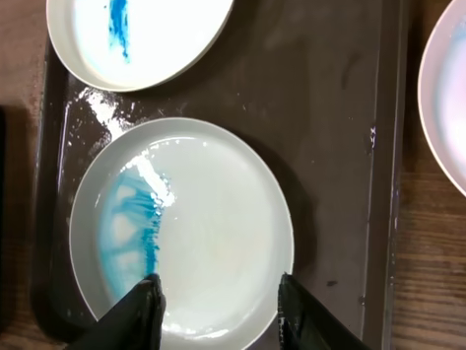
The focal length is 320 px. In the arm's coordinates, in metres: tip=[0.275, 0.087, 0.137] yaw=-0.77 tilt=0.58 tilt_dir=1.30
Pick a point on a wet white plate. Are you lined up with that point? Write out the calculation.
Wet white plate: pixel (129, 38)
Where the gripper would land: (278, 234)
Gap right in the image ≈ -0.130 m
Gap up in the image ≈ 0.166 m
Image right, in the arm's axes = (cos(yaw), sin(yaw)) = (cos(-0.77), sin(-0.77)) = (0.718, -0.696)
Image up, in the arm's axes = (-sin(yaw), cos(yaw)) = (0.696, 0.718)
Move = gap right · image right + gap up · image up = -0.130 · (0.718, -0.696) + 0.166 · (0.696, 0.718) = (0.022, 0.210) m
Goal = tip + move = (0.275, 0.087) + (0.022, 0.210) = (0.297, 0.297) m
Length of the move = √(0.022² + 0.210²) = 0.211 m
Lined up (within 0.02 m)? 0.211 ≥ 0.02, so no
